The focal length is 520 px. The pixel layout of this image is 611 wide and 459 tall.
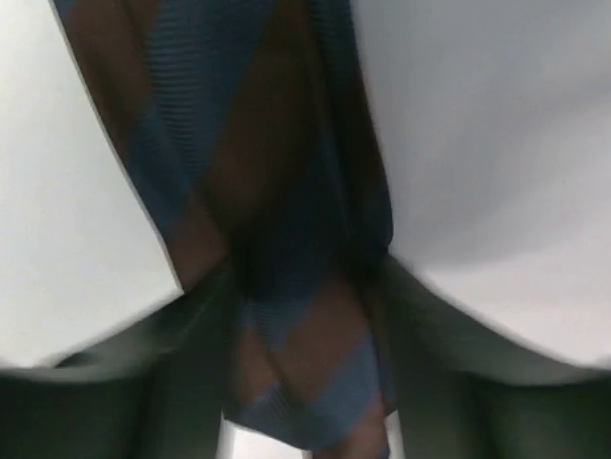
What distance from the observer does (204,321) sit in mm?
96

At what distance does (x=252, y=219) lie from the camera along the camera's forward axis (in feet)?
0.43

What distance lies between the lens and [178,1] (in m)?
0.10

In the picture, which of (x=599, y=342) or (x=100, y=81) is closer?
(x=100, y=81)

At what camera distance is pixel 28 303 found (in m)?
0.17

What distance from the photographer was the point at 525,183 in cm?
13.1

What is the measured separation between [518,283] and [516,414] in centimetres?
11.4

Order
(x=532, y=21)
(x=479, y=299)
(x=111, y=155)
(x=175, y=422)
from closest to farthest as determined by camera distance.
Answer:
1. (x=175, y=422)
2. (x=532, y=21)
3. (x=111, y=155)
4. (x=479, y=299)

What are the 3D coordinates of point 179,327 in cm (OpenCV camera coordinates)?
(-2.2, 1.7, 9.2)

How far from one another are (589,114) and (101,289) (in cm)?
14.8

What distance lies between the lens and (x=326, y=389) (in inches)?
6.23

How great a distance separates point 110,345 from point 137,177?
0.193 feet

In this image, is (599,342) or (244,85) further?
(599,342)

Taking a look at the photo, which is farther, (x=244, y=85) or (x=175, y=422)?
(x=244, y=85)

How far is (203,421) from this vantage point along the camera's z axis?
0.305 feet

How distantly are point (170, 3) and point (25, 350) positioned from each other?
145 millimetres

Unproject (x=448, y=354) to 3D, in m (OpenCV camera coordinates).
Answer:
(0.021, 0.019, 0.077)

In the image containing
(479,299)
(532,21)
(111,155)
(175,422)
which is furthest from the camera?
(479,299)

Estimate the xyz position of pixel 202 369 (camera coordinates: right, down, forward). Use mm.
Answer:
(-18, 24, 92)

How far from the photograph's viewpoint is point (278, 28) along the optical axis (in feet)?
0.34

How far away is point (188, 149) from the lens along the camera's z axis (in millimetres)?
123

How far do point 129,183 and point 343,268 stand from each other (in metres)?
0.06

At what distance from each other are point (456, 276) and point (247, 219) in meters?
0.07
